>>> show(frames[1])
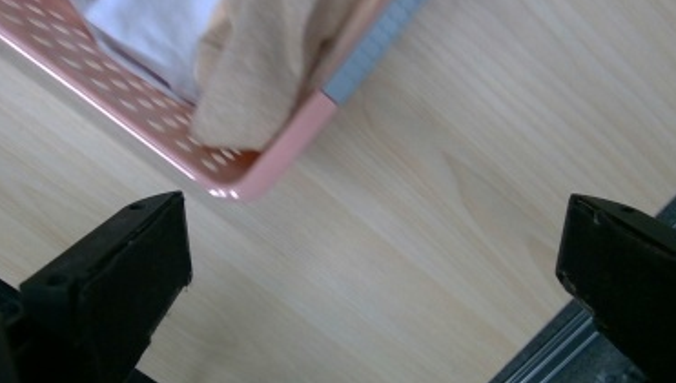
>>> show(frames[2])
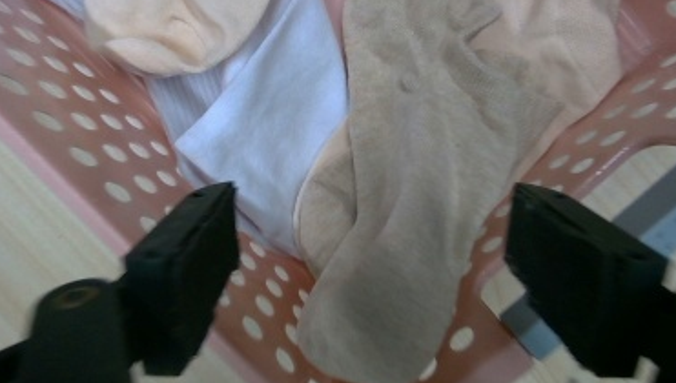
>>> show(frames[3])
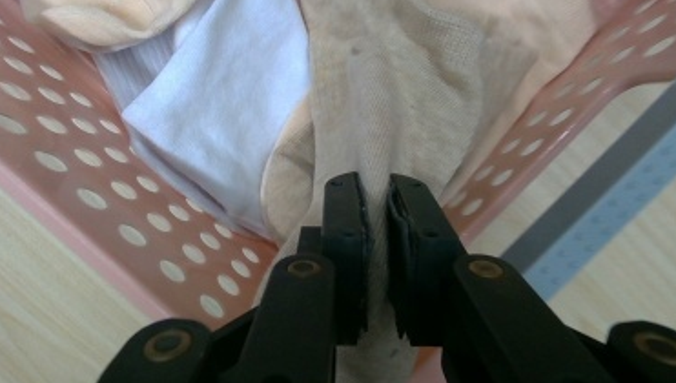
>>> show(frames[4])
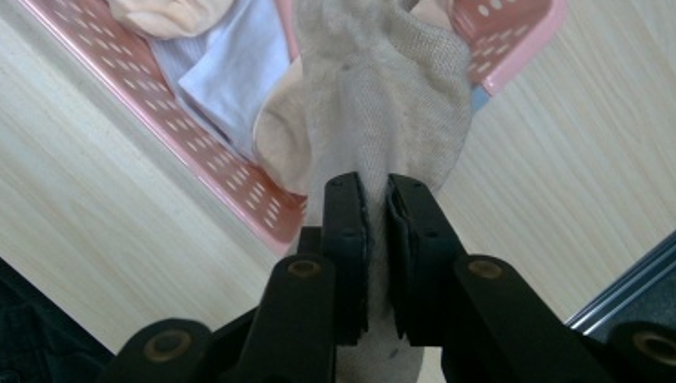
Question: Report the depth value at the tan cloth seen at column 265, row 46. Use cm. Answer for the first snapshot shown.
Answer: Around 19.7 centimetres.

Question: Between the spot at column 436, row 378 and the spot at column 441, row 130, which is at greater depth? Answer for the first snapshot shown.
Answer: The spot at column 436, row 378.

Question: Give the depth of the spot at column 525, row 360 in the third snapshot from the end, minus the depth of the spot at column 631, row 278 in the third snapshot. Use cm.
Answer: -7.5 centimetres.

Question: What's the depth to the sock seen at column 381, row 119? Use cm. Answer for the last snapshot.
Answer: Around 12.8 centimetres.

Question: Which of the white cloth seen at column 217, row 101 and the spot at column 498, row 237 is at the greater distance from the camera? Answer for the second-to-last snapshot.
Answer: The spot at column 498, row 237.

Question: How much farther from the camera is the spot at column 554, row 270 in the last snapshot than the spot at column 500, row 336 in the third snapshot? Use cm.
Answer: 28.0 centimetres.

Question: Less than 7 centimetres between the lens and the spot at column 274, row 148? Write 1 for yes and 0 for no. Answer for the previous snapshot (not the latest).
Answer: 0

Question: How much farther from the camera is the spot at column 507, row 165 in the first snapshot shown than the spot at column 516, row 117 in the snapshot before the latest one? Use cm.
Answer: 9.5 centimetres.

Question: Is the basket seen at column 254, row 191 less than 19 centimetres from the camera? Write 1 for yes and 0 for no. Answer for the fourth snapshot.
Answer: 0

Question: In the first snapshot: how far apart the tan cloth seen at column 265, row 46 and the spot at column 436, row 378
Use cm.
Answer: Around 26.0 centimetres.

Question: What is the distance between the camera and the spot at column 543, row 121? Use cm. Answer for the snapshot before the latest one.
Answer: Around 14.9 centimetres.

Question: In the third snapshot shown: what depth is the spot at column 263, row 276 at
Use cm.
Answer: Around 15.1 centimetres.

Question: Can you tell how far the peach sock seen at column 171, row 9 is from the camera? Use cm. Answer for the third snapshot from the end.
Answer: Around 15.8 centimetres.

